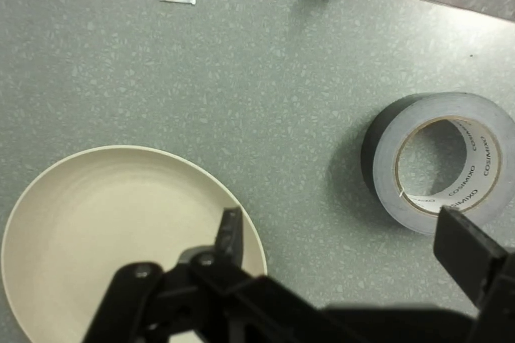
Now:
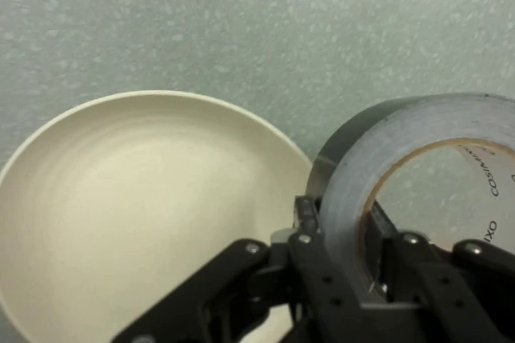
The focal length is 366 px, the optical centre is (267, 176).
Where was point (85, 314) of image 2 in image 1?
[57, 291]
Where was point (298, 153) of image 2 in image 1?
[255, 232]
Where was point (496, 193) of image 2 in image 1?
moved
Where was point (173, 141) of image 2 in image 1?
[172, 189]
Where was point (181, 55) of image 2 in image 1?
[201, 132]
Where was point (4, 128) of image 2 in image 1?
[63, 137]
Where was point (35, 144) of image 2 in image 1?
[77, 158]
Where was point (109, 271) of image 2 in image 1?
[89, 266]
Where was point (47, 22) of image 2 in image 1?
[121, 81]
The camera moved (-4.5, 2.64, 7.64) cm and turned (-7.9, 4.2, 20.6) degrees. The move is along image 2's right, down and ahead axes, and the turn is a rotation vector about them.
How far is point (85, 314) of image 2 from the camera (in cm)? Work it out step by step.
Same point in image 1: (57, 291)
Lens distortion: small
Corrected for the turn = (57, 291) rotated by (7.9, -4.2, -20.6) degrees = (77, 312)
Disparity in x = 77 - 85 = -8 px, too small to triangulate
Estimated depth ~ 30.5 cm
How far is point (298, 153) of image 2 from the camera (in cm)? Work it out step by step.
Same point in image 1: (255, 232)
Lens distortion: small
Corrected for the turn = (255, 232) rotated by (7.9, -4.2, -20.6) degrees = (240, 188)
Disparity in x = 240 - 298 = -58 px
Pixels from centre = 240 - 267 = -27 px
Depth = (focal length * move right - pixels from centre * move ahead) / disparity = (366 * (-4.5) - (-27) * 7.64) / (-58) = (-1647 - (-206.28)) / (-58) = -1440.72 / (-58) = 24.8 cm
